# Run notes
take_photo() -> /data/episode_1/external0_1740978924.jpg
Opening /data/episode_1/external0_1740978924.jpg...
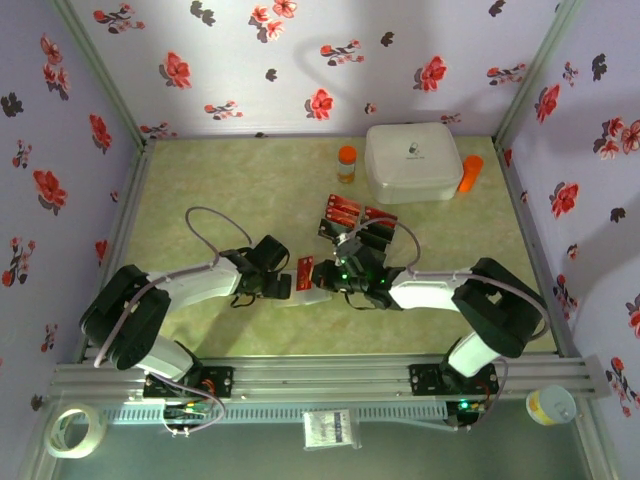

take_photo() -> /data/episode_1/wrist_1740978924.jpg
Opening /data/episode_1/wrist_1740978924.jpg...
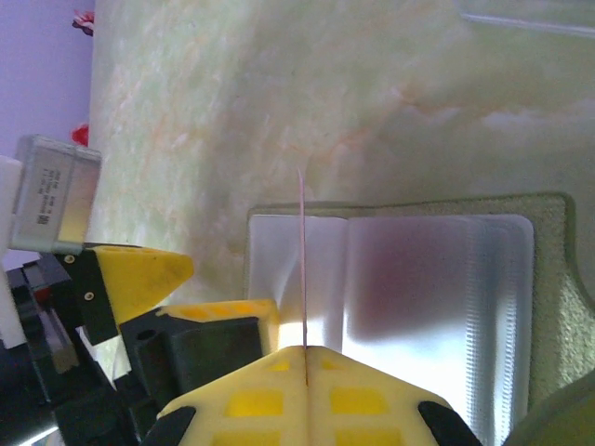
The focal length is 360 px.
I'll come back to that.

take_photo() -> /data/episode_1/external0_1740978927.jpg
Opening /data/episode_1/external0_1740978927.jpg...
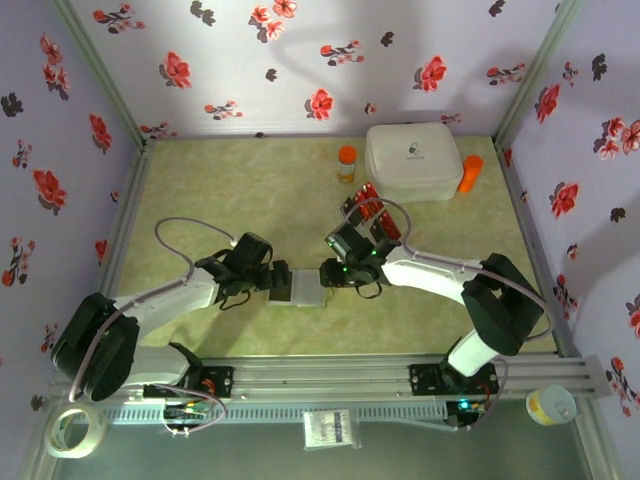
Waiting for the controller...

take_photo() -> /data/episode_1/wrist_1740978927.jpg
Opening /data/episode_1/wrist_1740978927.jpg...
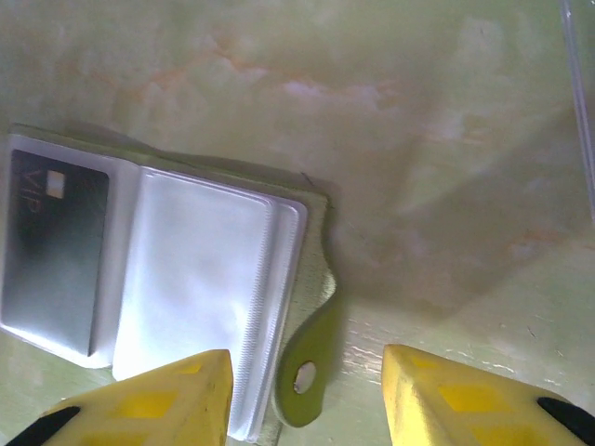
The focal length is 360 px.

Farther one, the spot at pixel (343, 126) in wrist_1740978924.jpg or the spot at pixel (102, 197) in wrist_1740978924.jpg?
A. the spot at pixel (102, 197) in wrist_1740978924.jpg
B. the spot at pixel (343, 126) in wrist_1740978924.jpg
A.
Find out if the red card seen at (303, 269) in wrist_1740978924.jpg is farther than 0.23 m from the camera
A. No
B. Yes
A.
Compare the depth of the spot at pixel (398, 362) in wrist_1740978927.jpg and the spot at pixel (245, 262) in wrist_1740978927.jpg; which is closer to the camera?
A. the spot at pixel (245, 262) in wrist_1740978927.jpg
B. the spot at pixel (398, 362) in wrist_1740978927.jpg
B.
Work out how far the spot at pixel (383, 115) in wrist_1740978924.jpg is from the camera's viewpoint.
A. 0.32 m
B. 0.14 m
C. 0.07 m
B.
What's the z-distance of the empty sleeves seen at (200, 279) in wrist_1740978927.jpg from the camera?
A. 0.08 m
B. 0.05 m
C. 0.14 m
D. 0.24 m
C.
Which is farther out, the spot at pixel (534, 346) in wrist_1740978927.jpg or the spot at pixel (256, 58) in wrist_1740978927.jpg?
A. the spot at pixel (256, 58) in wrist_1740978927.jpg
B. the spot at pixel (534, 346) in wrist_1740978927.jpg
A.
